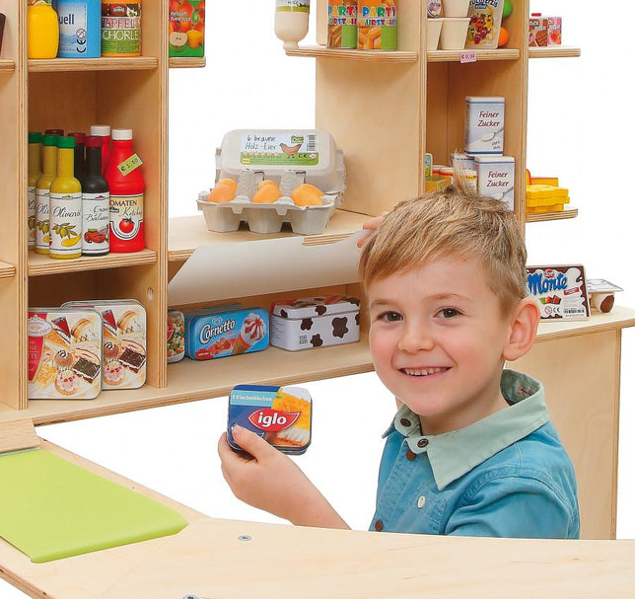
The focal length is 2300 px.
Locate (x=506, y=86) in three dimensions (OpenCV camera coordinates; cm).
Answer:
(54, -61, 655)

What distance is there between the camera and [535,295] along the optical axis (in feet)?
21.8

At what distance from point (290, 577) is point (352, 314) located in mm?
3645

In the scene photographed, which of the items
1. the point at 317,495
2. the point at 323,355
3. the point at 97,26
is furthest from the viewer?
the point at 323,355

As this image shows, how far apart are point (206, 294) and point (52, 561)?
2.09m

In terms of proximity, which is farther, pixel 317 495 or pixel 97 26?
pixel 97 26

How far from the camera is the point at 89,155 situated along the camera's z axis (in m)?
5.46

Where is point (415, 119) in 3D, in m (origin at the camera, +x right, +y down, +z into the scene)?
(0.26, -0.48, 6.16)

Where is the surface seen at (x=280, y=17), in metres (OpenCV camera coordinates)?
(-0.10, -0.77, 6.26)

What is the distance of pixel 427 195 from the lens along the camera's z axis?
394cm

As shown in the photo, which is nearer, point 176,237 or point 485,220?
point 485,220

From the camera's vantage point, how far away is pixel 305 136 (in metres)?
6.30

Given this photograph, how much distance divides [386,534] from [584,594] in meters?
0.43

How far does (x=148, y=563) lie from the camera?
9.87 feet

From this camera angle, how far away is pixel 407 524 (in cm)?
377

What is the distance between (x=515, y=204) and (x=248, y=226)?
2.82ft

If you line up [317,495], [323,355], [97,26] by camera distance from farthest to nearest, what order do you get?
[323,355] > [97,26] > [317,495]

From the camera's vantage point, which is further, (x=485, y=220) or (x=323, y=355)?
(x=323, y=355)

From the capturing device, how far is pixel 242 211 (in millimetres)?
6090

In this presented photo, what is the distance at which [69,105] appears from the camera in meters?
5.90

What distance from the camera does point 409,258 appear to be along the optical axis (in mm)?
3661

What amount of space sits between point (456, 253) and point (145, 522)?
91 cm

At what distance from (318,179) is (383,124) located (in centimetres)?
26
